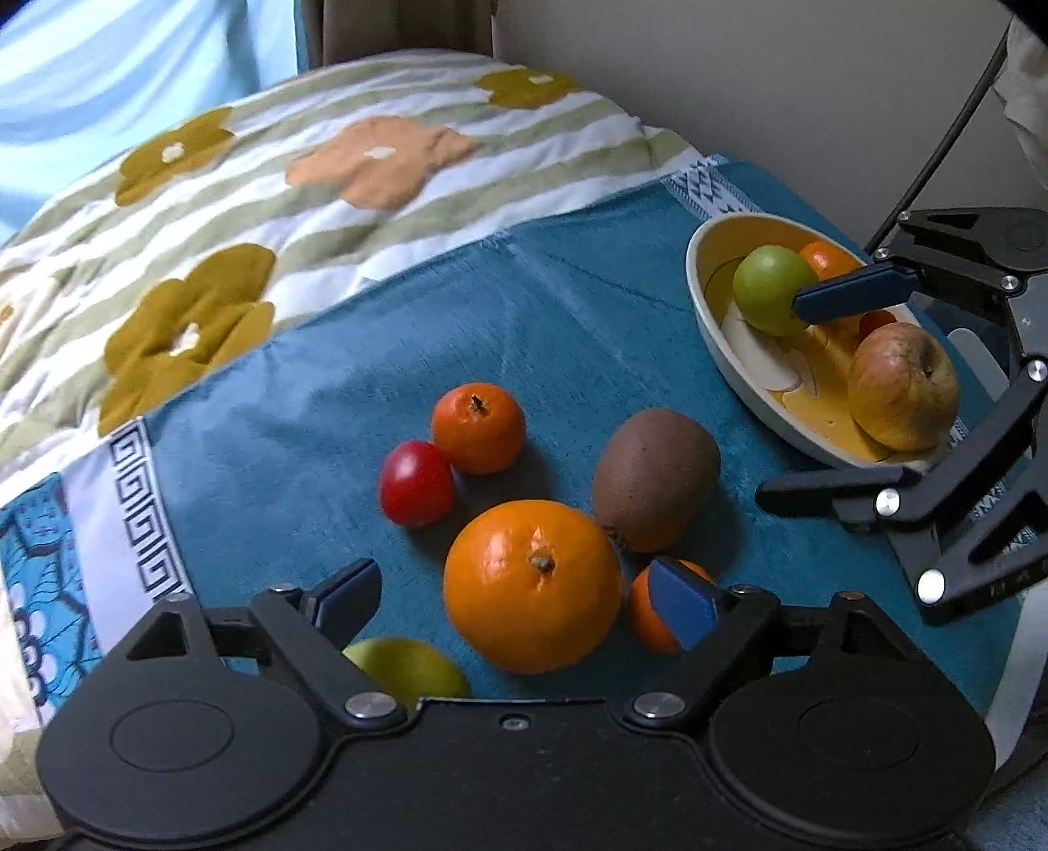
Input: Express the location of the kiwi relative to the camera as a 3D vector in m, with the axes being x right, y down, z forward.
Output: (0.053, 0.009, 0.182)
